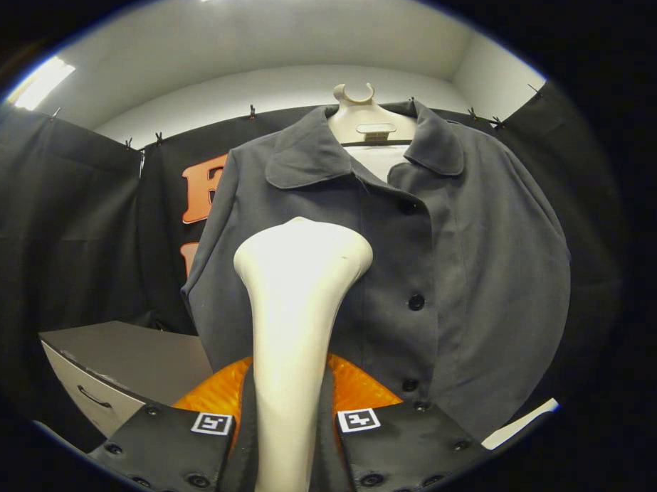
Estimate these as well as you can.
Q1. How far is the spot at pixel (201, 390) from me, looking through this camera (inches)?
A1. 2.9 in

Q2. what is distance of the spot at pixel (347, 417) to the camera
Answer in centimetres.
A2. 6.2 cm

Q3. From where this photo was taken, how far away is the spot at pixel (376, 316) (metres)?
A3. 0.189 m

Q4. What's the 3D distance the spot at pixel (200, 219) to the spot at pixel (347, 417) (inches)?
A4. 38.6 in

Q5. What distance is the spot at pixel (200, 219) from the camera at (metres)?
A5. 0.858 m

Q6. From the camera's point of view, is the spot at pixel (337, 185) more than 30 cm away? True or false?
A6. false

